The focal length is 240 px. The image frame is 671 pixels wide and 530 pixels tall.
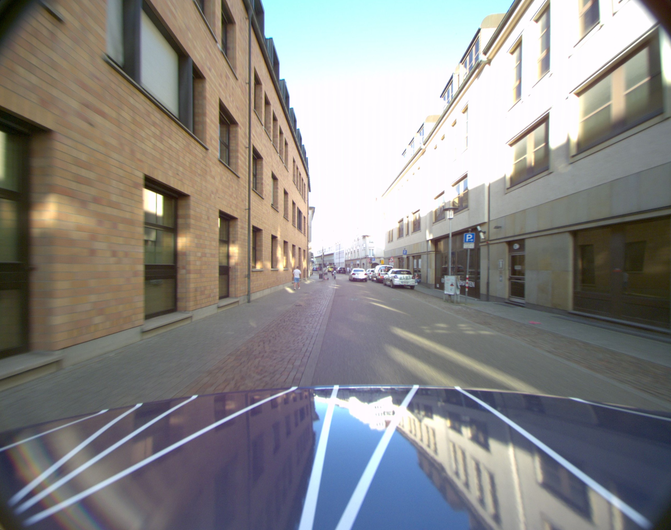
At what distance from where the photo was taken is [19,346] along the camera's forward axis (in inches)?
129

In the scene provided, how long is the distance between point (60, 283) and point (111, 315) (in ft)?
3.25

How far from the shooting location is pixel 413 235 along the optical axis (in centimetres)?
2378

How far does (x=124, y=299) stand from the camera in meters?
4.48

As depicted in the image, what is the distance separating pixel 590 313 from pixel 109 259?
11858 mm

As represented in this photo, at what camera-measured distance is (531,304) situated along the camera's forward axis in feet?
29.4

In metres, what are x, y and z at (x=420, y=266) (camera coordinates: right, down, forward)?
(7.89, -0.13, 22.32)

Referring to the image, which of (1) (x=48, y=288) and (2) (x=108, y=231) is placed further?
(2) (x=108, y=231)

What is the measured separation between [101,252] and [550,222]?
1219 cm

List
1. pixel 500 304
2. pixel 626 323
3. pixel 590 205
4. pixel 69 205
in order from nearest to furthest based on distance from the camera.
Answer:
pixel 69 205
pixel 626 323
pixel 590 205
pixel 500 304

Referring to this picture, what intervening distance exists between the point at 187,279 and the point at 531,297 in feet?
38.6

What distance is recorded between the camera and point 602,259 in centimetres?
696

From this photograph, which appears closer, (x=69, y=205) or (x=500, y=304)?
(x=69, y=205)

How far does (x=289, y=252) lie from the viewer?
1849cm

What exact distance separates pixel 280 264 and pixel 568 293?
45.8 feet

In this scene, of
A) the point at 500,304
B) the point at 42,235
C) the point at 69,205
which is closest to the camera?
the point at 42,235

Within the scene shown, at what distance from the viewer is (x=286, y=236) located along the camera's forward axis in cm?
1740

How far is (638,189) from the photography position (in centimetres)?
567

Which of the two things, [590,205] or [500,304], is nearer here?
[590,205]

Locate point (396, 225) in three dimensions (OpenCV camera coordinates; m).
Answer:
(7.45, -5.24, 29.56)

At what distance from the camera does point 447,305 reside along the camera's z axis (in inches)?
434

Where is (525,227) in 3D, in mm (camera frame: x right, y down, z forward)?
(7446, -1578, 9281)

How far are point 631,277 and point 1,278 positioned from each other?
12.6 meters
